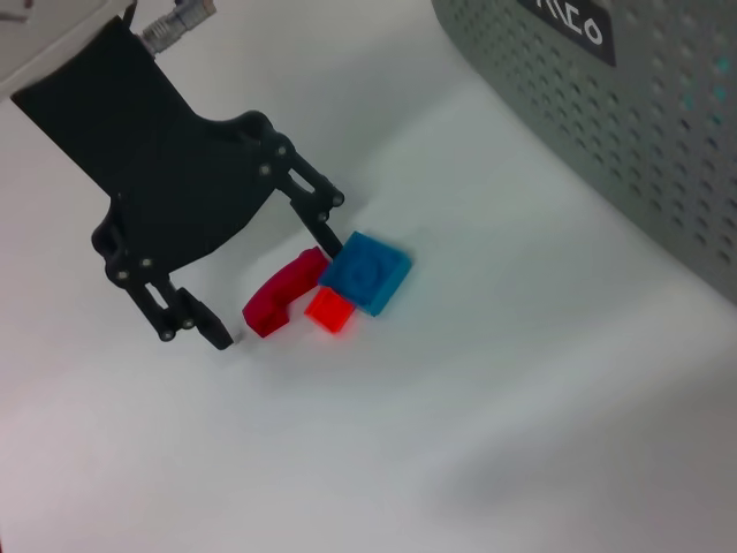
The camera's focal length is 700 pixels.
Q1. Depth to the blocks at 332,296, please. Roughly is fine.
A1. 32 cm.

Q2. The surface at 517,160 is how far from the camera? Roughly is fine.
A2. 33 cm.

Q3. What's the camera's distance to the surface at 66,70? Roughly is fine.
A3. 22 cm.

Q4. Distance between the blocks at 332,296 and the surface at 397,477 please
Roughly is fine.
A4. 9 cm.

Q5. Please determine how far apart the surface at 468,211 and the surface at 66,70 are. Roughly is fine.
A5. 18 cm.

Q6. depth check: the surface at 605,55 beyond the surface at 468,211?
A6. No.

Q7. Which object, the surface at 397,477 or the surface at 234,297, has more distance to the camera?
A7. The surface at 234,297.

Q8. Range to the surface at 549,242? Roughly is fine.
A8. 31 cm.

